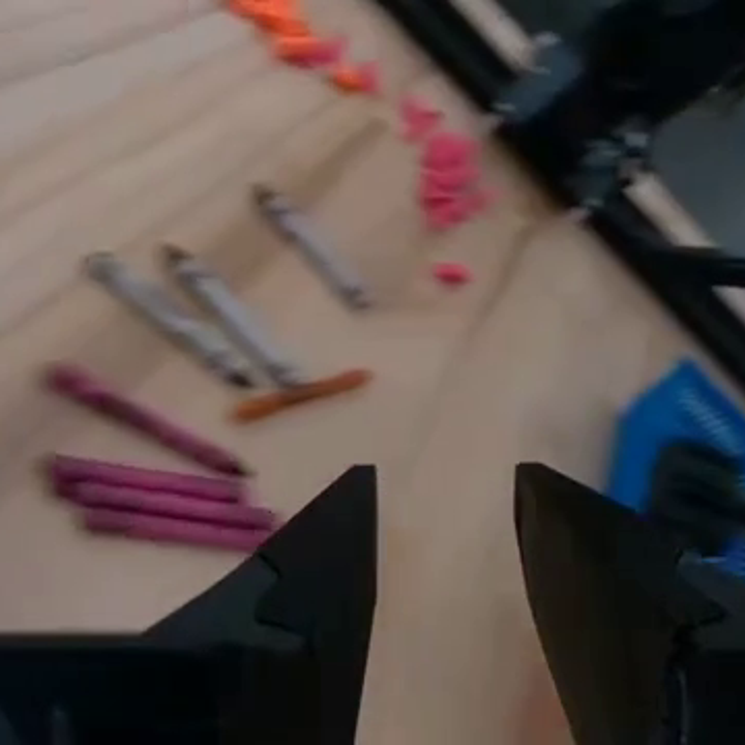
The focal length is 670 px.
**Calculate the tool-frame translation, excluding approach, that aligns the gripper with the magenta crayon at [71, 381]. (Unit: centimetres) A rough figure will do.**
14 cm to the left / 4 cm down.

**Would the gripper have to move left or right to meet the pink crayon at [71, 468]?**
Left.

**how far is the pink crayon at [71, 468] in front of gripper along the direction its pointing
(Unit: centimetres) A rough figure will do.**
13 cm.

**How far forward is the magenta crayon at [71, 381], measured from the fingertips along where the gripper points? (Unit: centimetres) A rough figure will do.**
15 cm.

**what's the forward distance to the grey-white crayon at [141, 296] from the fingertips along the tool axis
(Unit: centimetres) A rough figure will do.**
20 cm.

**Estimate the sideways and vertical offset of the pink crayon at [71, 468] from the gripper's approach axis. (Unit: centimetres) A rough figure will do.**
13 cm to the left / 6 cm down.

